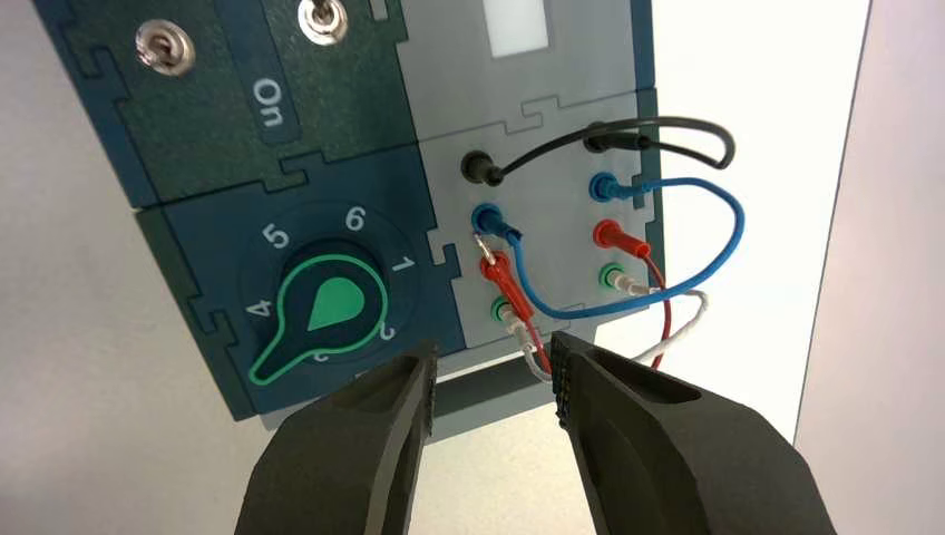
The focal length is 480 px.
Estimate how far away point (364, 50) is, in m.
0.179
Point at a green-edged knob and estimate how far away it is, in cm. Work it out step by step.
Pixel: (332, 308)
Endpoints: (292, 266), (328, 359)
Apparent span = sqrt((328 - 292)^2 + (359 - 266)^2) = 100 px
Actual span: about 4.1 cm
Depth = focal length * actual span / apparent span = 480 * 4.1 / 100 = 19.7 cm
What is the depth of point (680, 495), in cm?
7.2
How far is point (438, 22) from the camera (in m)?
0.183
